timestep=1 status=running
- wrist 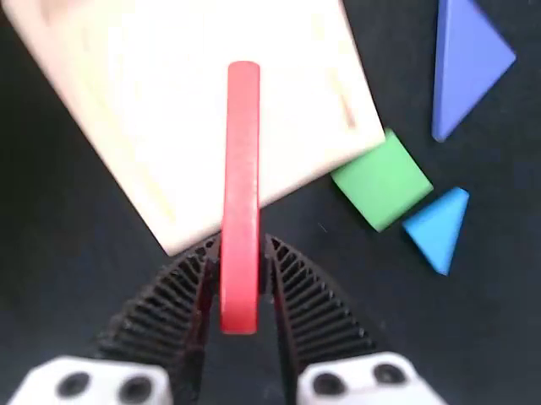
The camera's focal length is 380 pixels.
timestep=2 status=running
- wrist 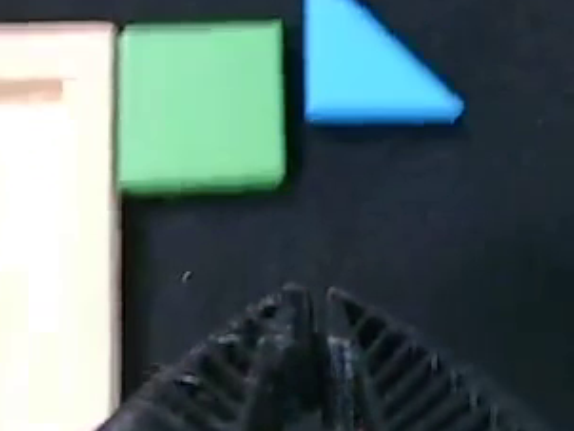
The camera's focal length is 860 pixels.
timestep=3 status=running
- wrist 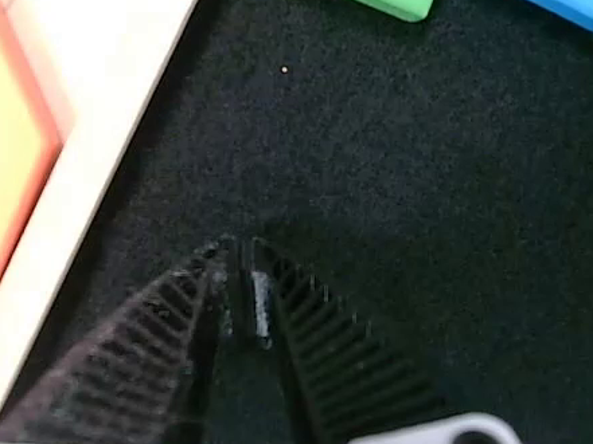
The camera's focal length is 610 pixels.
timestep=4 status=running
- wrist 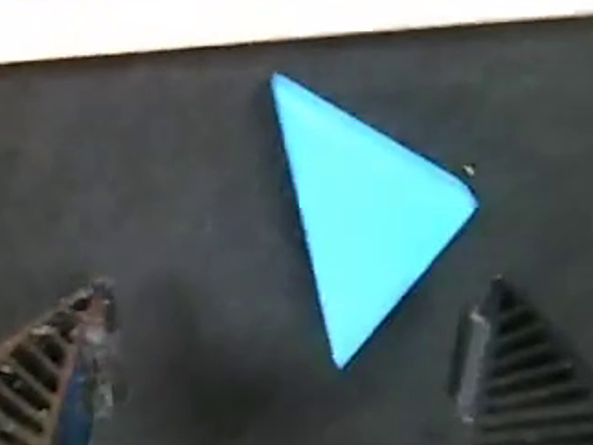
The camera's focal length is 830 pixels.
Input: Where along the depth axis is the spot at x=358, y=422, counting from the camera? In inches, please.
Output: I'd say 6.4 inches.
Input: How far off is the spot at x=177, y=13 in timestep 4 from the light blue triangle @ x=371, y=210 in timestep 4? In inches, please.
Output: About 1.7 inches.
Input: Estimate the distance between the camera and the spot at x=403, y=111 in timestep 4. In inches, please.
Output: Its depth is about 5.2 inches.
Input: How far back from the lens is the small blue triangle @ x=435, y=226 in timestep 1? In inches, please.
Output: 8.0 inches.
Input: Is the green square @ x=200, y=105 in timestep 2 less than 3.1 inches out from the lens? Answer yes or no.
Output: no
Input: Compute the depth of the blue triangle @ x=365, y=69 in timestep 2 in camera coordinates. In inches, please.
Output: Around 7.6 inches.
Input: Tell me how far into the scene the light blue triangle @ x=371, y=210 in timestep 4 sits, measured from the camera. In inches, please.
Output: 5.2 inches from the camera.
